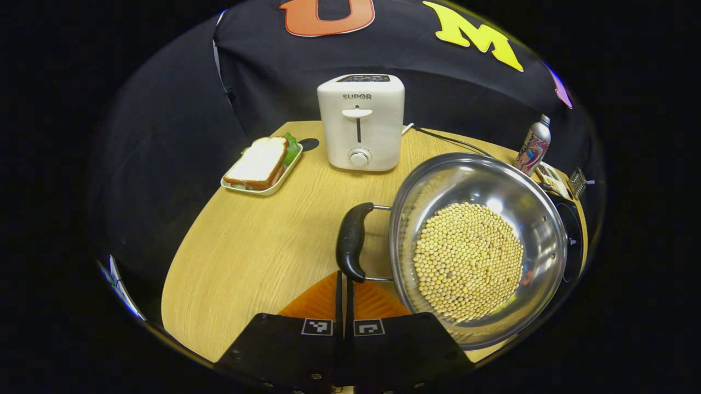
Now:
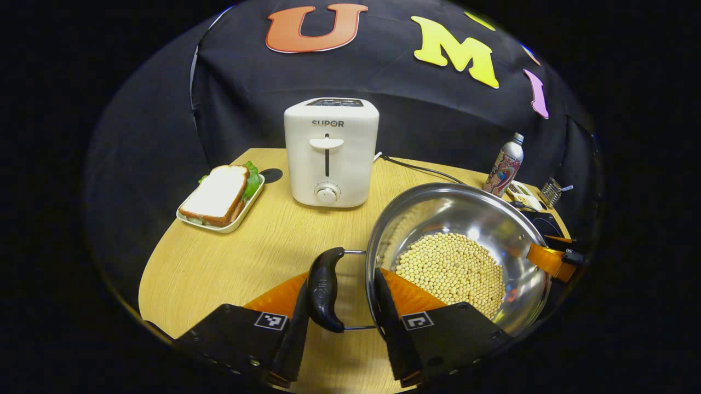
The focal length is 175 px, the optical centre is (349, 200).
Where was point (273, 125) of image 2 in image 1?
[306, 101]
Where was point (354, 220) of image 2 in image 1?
[384, 183]
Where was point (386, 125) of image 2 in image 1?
[415, 98]
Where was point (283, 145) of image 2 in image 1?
[319, 117]
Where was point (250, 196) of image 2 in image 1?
[289, 163]
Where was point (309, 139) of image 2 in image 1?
[341, 110]
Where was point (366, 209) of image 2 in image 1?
[396, 174]
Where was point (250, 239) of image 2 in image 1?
[289, 199]
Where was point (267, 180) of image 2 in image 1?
[305, 149]
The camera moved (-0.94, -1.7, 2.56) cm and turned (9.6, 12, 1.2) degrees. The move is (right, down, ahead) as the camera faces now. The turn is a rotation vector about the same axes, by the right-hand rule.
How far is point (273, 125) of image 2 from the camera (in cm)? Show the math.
Same point in image 1: (306, 101)
Lens distortion: too large to triangulate
Estimated depth ~ 44.4 cm
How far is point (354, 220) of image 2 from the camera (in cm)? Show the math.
Same point in image 1: (384, 183)
Lens distortion: small
Without the rotation = (384, 183) rotated by (-9.6, -12, -1.2) degrees = (347, 212)
Shift in y = 212 - 220 = -8 px, too small to triangulate
Estimated depth ~ 24.8 cm
